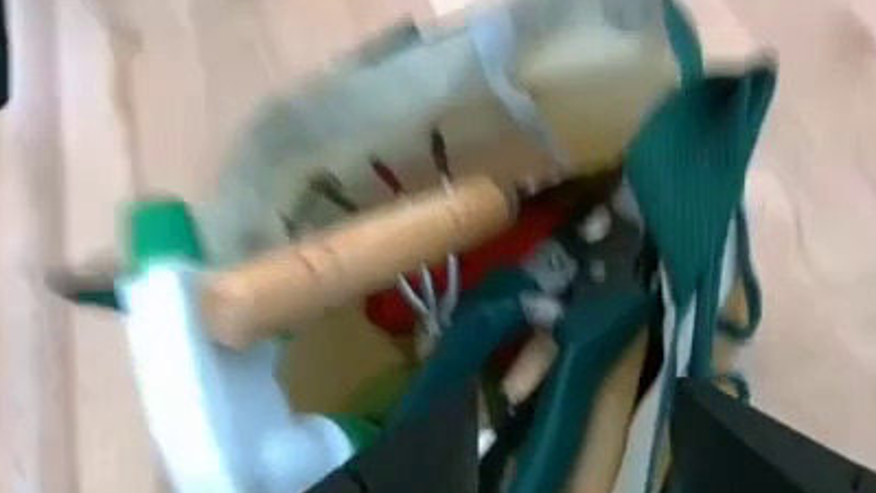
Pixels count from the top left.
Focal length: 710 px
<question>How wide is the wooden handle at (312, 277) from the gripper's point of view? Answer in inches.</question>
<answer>0.6 inches</answer>
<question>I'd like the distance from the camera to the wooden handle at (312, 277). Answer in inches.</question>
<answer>6.1 inches</answer>
